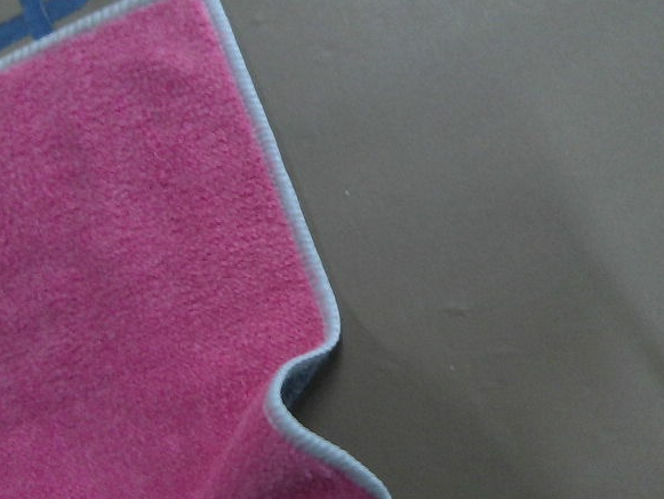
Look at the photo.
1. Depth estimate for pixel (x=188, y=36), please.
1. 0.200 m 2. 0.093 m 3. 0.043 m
1
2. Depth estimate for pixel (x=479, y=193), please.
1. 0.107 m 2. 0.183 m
2
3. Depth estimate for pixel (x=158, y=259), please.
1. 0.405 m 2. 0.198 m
2
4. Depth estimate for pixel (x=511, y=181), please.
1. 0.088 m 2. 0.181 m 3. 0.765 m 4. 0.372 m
2
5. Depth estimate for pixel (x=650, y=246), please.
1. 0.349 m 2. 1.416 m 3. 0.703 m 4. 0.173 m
4
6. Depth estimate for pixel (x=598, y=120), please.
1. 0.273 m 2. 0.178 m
2
